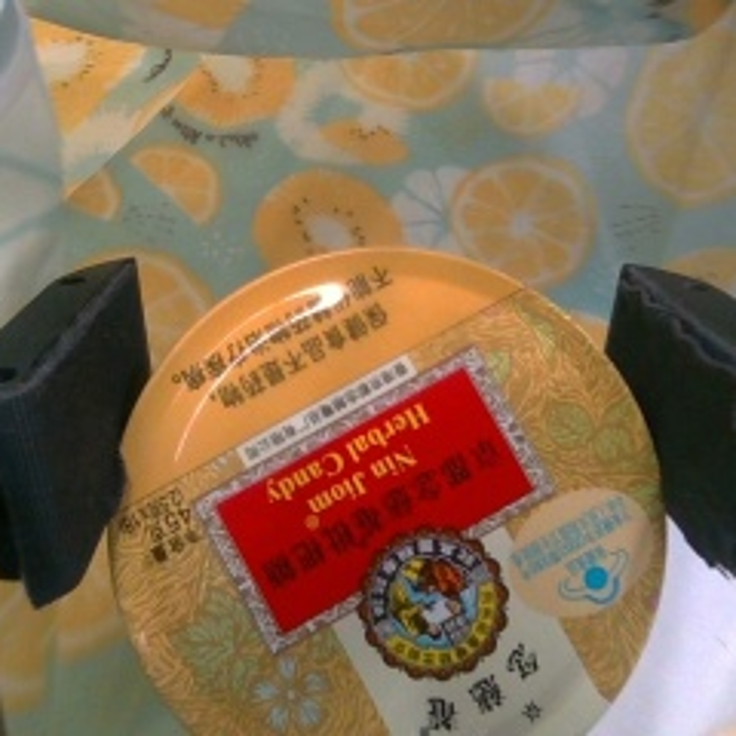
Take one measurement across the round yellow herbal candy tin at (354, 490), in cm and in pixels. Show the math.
True size ≈ 6.2 cm
Endpoints: (130, 490), (657, 490)
Apparent size = 657 − 130 = 527 px
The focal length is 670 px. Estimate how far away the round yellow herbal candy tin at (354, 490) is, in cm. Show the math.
Depth = focal length × true size / apparent size = 670 × 6.2 / 527 = 7.9 cm
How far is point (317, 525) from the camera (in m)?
0.078
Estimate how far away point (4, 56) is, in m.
0.221
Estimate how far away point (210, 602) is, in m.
0.077
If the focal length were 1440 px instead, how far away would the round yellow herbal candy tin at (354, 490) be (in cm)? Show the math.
Depth = focal length × true size / apparent size = 1440 × 6.2 / 527 = 16.9 cm
